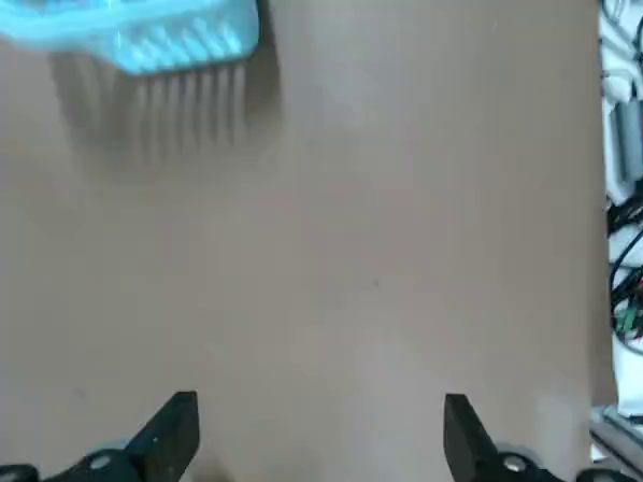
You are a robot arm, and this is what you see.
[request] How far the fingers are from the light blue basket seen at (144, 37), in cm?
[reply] I'd put it at 34.9 centimetres.
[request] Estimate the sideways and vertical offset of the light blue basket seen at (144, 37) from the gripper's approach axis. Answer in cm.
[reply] Shift 16.5 centimetres to the left and 21.6 centimetres up.
